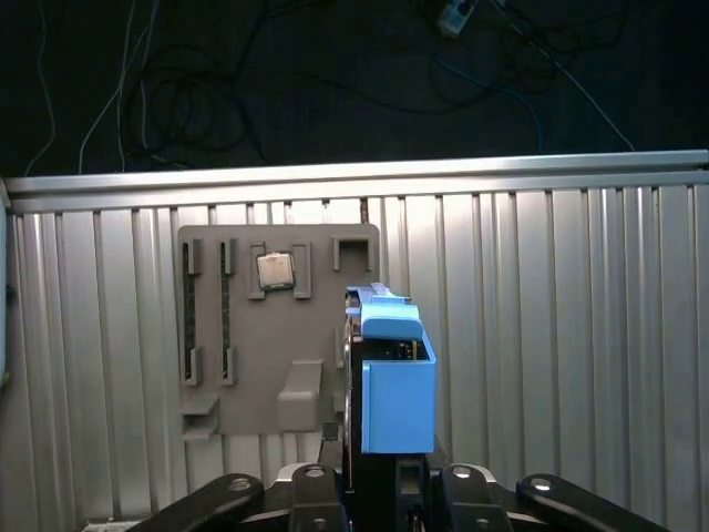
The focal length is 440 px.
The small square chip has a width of 3.4 cm.
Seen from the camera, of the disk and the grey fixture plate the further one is the grey fixture plate.
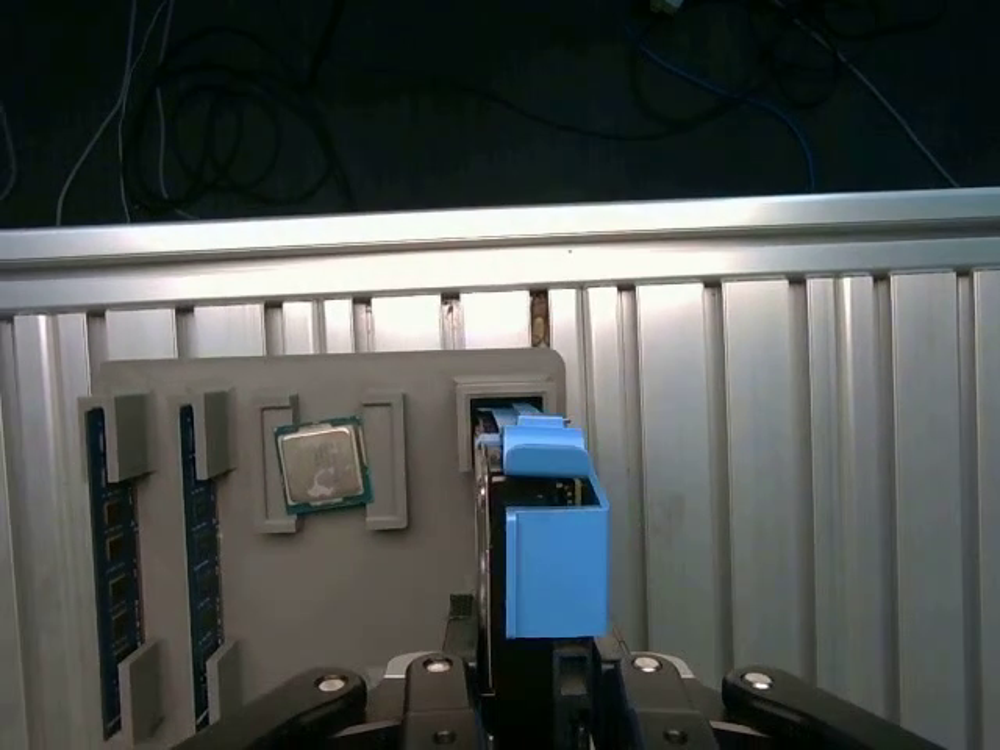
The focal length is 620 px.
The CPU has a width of 3.6 cm.
